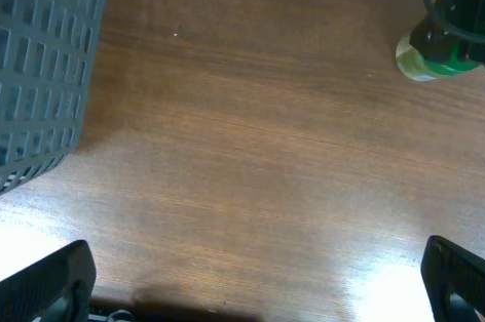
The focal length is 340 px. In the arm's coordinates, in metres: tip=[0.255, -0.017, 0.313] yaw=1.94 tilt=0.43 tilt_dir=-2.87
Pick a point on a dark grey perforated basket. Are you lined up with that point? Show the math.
Dark grey perforated basket: pixel (19, 1)
Spot straight below the gripper: (249, 159)
Gap right in the image ~ -0.163 m
Gap up in the image ~ 0.124 m
Image right, in the arm's axes = (cos(yaw), sin(yaw)) = (cos(1.94), sin(1.94)) = (-0.361, 0.933)
Image up, in the arm's axes = (-sin(yaw), cos(yaw)) = (-0.933, -0.361)
Move = gap right * image right + gap up * image up = -0.163 * (-0.361, 0.933) + 0.124 * (-0.933, -0.361) = (-0.057, -0.197) m
Goal = tip + move = (0.255, -0.017) + (-0.057, -0.197) = (0.198, -0.214) m
Distance to move = sqrt((-0.057)**2 + (-0.197)**2) = 0.205 m
Lined up (within 0.02 m)? 0.205 >= 0.02, so no
